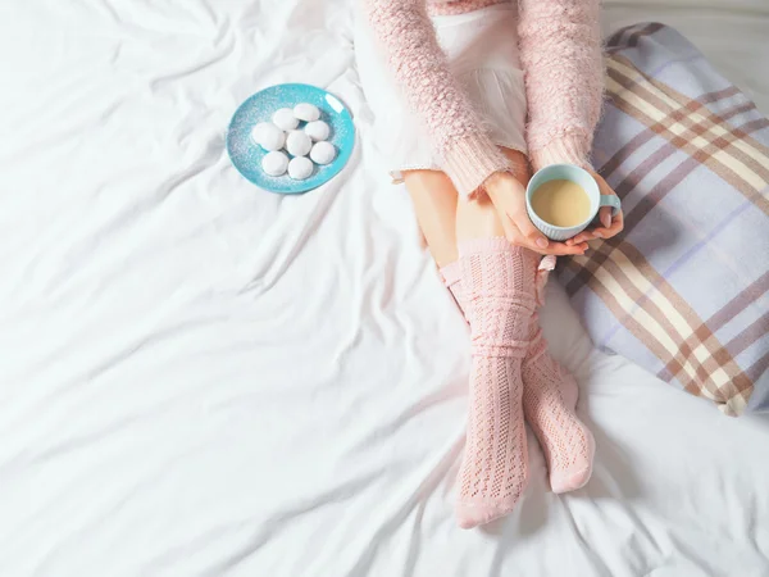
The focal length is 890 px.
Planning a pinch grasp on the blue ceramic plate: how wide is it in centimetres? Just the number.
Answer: 20.4
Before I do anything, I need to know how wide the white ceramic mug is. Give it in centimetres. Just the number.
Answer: 9.2
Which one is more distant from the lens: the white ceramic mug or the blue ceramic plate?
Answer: blue ceramic plate
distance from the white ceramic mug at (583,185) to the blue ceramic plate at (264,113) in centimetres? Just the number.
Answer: 56.7
